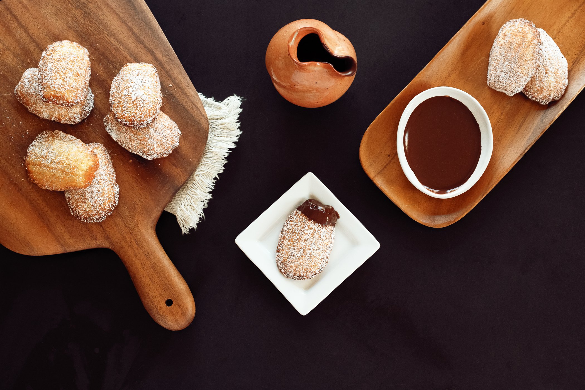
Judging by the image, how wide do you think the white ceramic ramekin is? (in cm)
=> roughly 11.5cm
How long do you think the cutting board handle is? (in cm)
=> Somewhere around 13.4cm.
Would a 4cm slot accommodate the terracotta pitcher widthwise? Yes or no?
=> No.
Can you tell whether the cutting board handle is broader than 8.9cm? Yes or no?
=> No.
